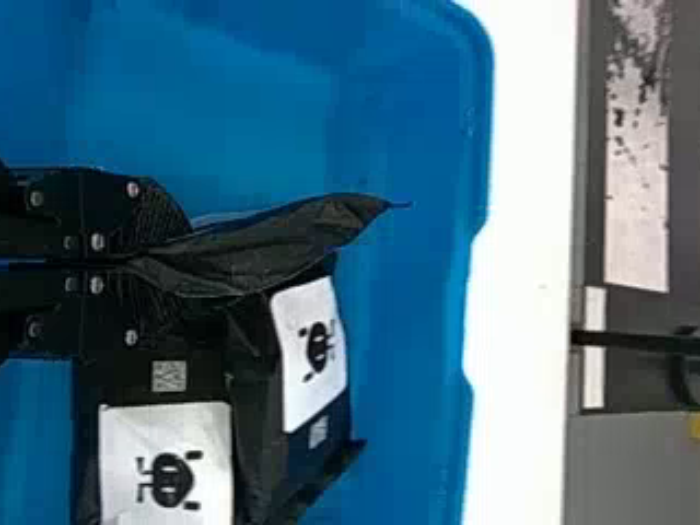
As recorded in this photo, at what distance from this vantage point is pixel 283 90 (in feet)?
0.938

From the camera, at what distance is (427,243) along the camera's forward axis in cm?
27.1

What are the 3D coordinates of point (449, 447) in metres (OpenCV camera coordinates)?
(0.050, 0.094, 0.242)

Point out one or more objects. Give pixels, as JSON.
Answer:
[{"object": "black packet", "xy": [267, 248]}]

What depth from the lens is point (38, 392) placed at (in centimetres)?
21.8

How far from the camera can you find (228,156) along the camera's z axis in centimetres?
26.6

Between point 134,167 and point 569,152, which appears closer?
point 134,167

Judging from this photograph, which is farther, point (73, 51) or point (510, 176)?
point (510, 176)

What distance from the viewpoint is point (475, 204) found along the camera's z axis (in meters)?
0.260

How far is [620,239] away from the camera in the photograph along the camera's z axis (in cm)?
174.3

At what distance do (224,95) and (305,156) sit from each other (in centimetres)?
5.8

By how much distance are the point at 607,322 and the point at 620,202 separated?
0.450 meters

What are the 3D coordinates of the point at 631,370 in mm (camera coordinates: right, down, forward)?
(1012, 390, 1724)

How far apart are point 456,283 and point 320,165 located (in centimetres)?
11.1

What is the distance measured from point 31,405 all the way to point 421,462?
19.3 centimetres

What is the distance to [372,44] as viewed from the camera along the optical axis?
275 mm

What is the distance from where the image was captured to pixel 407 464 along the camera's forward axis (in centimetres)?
25.6
